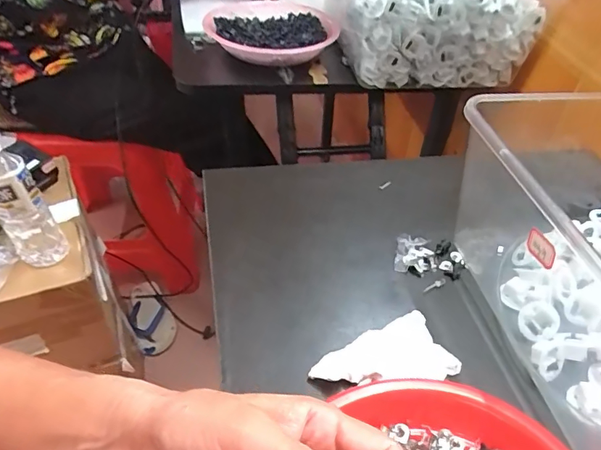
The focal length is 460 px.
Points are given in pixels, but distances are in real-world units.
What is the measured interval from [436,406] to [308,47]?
0.518m

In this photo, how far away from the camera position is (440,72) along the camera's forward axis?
65.5 cm

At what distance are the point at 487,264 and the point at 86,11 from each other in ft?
2.888

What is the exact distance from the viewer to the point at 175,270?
122.8cm

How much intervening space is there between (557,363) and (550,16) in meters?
0.497

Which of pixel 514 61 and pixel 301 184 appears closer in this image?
pixel 301 184

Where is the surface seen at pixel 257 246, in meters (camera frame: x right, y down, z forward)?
(-0.039, 0.022, 0.439)

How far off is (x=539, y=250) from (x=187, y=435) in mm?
235

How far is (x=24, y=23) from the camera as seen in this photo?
0.883 m

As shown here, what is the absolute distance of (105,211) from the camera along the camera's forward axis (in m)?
1.363

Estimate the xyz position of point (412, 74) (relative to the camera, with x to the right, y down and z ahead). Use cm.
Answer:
(16.4, -21.6, 66.4)

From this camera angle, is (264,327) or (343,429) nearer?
(343,429)

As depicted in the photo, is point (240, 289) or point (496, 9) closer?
point (240, 289)

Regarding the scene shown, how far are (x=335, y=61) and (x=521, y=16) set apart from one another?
0.266m

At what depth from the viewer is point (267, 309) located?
0.377 meters

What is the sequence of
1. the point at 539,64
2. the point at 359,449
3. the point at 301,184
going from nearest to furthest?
the point at 359,449 < the point at 301,184 < the point at 539,64

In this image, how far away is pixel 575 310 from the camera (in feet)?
1.195

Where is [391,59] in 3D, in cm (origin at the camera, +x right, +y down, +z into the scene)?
(12.3, -21.8, 61.8)

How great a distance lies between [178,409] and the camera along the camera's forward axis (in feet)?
0.691

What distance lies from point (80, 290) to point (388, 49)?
58.0 cm

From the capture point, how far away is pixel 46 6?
0.884 m

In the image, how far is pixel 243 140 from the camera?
68.6 centimetres

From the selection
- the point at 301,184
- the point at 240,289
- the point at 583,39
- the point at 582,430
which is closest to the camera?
the point at 582,430
